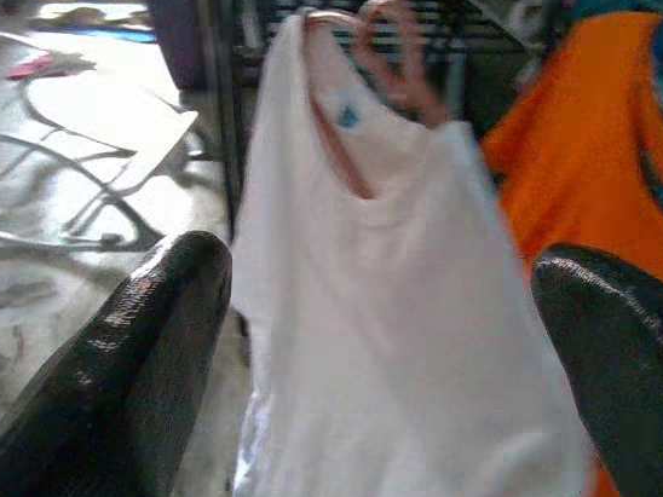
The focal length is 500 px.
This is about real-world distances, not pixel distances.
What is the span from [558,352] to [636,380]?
0.076 ft

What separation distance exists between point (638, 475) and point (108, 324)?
7.8cm

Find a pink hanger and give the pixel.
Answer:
(379,34)

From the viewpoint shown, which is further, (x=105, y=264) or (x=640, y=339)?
(x=105, y=264)

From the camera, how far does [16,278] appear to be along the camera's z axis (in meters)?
1.082

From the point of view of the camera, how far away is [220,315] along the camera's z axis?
0.331ft

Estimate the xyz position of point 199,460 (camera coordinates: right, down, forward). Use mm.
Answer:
(-222, 356, 845)

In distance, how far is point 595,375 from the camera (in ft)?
0.268

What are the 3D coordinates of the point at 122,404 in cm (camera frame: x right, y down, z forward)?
(-2.5, 1.9, 6.1)

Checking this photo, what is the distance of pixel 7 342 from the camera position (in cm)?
97.7

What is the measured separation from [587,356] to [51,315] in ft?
3.703

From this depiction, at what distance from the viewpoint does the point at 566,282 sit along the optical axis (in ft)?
0.293

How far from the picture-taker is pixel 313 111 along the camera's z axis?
0.343m

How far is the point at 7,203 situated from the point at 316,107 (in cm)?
119.2

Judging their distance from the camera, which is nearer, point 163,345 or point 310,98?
point 163,345

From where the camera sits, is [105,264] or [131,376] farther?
[105,264]

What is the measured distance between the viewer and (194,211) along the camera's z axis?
4.175ft

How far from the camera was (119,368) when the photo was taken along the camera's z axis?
0.205 feet
